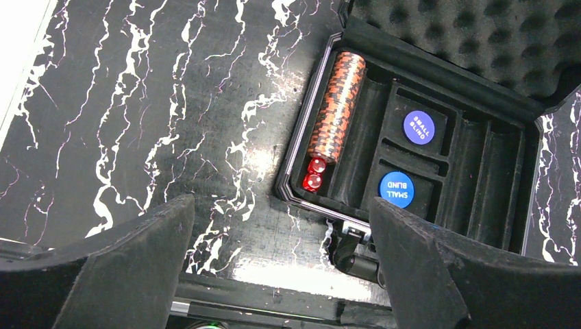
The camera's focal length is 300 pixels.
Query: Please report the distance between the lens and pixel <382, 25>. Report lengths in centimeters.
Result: ~35.7 centimeters
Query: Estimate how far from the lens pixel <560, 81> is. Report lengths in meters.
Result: ~0.379 meters
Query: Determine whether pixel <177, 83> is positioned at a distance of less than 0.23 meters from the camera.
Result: no
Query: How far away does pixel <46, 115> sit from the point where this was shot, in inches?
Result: ~12.9 inches
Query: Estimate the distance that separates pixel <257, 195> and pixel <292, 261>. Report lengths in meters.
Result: ~0.091 meters
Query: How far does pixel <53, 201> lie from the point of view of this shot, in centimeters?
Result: ~31.9 centimeters
